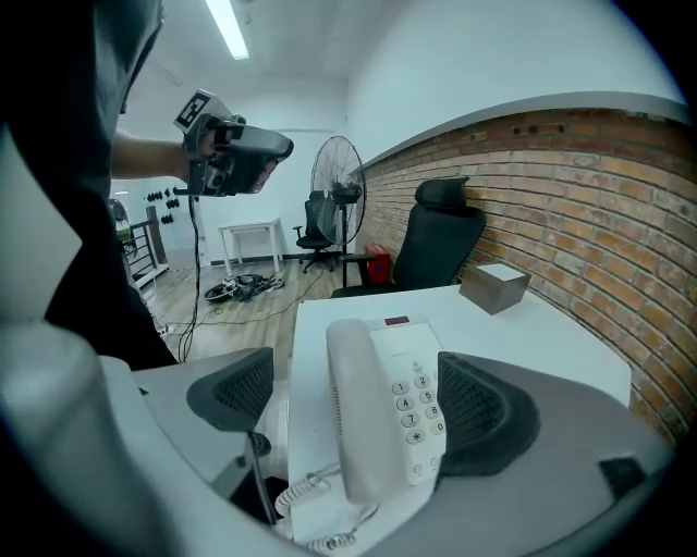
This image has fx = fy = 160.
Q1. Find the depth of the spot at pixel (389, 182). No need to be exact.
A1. It's 150 centimeters away.

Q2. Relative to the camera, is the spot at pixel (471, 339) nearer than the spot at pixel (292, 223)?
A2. Yes

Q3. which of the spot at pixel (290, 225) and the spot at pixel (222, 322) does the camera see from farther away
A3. The spot at pixel (290, 225), it's more distant.

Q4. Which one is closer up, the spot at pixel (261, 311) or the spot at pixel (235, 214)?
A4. The closer one is the spot at pixel (261, 311).

